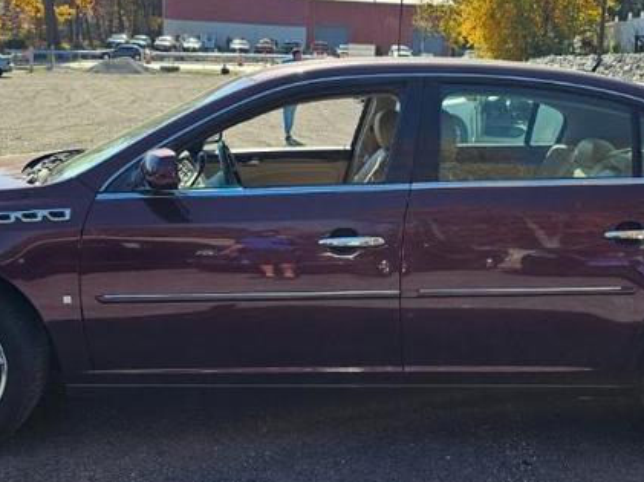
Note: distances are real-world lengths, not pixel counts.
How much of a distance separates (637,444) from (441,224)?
1.37 meters

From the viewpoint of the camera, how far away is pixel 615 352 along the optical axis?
152 inches

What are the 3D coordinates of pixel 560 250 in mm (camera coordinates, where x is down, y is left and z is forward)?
(37, -943, 3785)

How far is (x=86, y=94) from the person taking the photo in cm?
3392

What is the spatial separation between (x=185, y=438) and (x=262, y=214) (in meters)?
1.09

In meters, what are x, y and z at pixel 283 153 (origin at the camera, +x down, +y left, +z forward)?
(-0.41, 0.18, 4.62)

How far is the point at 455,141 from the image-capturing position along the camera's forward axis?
3908 millimetres

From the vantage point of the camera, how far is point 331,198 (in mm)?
3800

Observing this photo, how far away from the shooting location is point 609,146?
3953 millimetres

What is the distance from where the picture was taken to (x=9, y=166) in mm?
4609

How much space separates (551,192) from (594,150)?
308 mm

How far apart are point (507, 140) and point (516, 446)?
1.31m

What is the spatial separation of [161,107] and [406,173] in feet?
78.1

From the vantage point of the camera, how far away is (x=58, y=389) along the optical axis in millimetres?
4702

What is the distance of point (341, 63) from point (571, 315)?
4.65 ft

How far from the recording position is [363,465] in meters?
3.88

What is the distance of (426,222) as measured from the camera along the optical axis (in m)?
3.77

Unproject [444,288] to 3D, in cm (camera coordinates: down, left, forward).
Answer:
(19, -48, 378)
